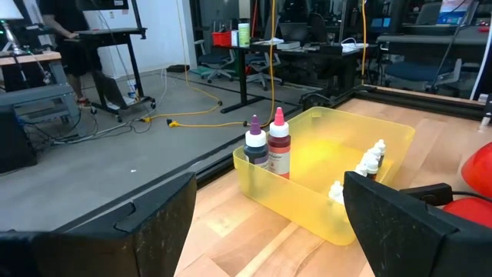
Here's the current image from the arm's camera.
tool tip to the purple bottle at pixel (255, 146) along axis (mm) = 216
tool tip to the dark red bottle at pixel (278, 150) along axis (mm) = 239
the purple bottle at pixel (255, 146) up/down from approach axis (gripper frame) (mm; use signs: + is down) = 66
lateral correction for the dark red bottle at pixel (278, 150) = right
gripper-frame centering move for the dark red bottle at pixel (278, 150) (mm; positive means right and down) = 33, 81
